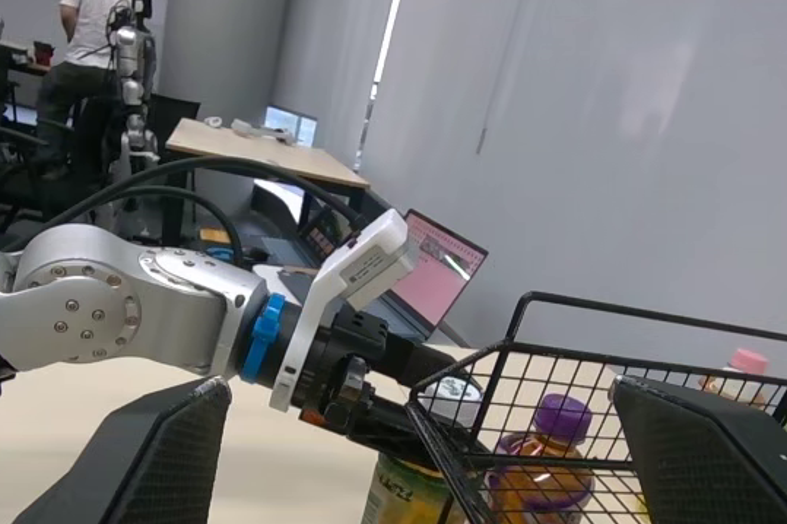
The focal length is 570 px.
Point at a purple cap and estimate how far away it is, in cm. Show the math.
Pixel: (561, 418)
Edges: (537, 410), (589, 427)
Size in pixels = sqrt((589 - 537)^2 + (427 - 410)^2) = 55 px
Actual size: about 2.9 cm
Distance from the camera = focal length * actual size / size in pixels = 570 * 2.9 / 55 = 30.1 cm
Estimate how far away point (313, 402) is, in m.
0.288
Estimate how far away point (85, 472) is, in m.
0.065
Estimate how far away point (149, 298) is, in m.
0.263
